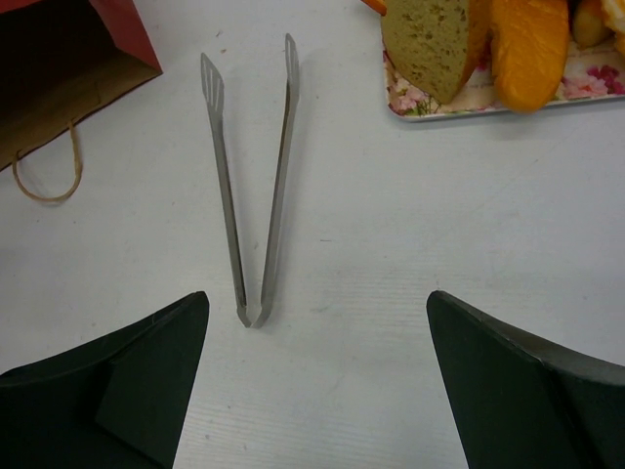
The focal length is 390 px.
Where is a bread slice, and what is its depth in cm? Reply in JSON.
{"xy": [435, 38], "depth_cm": 29.1}
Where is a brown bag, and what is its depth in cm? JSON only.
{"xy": [72, 54], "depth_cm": 47.4}
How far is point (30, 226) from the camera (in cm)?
40.4
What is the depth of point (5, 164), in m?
0.44
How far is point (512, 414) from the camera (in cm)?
8.6
